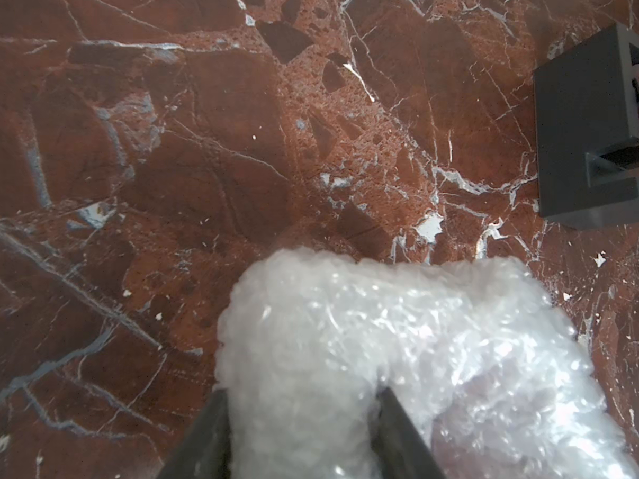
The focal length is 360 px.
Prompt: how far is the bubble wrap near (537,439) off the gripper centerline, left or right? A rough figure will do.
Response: 7 cm to the right

